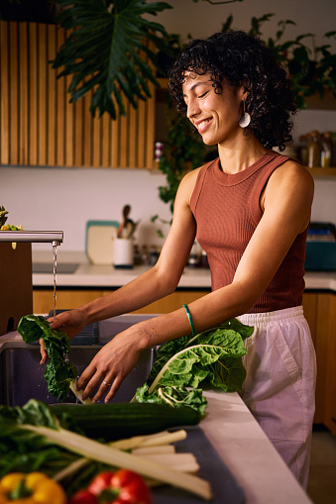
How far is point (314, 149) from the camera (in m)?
3.21
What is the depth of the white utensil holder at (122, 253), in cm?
303.3
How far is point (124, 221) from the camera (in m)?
3.15
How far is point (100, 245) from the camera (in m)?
3.29
